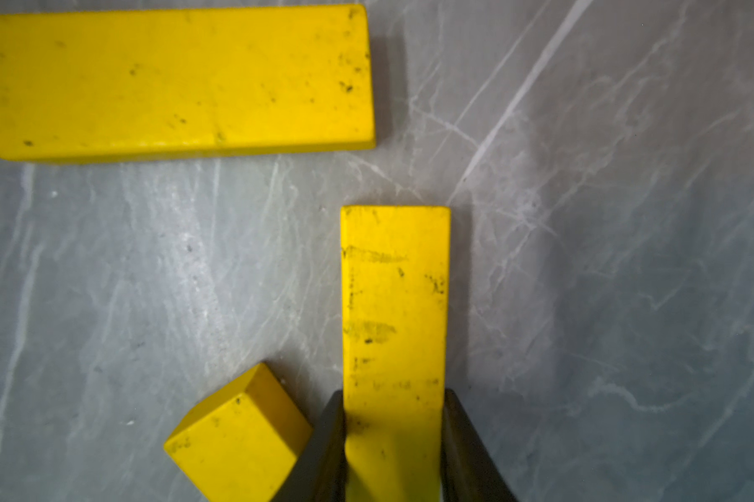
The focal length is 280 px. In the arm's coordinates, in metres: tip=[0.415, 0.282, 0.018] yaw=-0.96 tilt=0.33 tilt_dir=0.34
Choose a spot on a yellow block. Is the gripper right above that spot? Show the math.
Yellow block: at (393, 295)
Where the gripper would land: (395, 405)
Offset right in the image ≈ -0.001 m
Offset up in the image ≈ 0.040 m
Image right, in the arm's axes = (cos(yaw), sin(yaw)) = (cos(-0.96), sin(-0.96)) = (0.574, -0.819)
Image up, in the arm's axes = (-sin(yaw), cos(yaw)) = (0.819, 0.574)
Move = offset right * image right + offset up * image up = -0.001 * (0.574, -0.819) + 0.040 * (0.819, 0.574) = (0.032, 0.024) m
Target = tip + move = (0.415, 0.282) + (0.032, 0.024) = (0.447, 0.306) m
Length of the move = sqrt(0.032^2 + 0.024^2) = 0.040 m
Lined up (within 0.02 m)? 0.040 >= 0.02, so no
